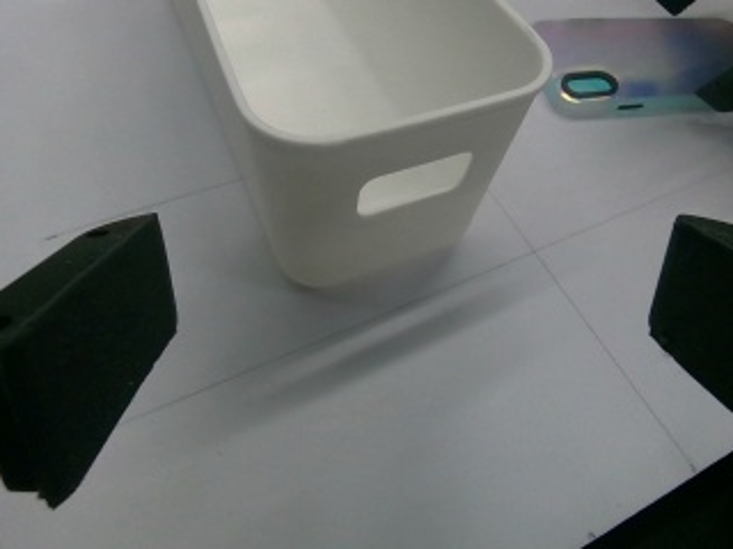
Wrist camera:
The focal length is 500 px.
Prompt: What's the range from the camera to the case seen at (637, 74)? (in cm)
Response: 28.9

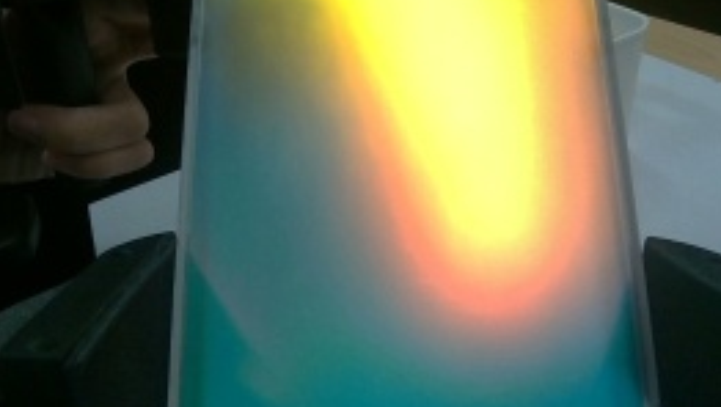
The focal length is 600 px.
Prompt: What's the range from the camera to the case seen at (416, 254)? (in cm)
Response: 8.0

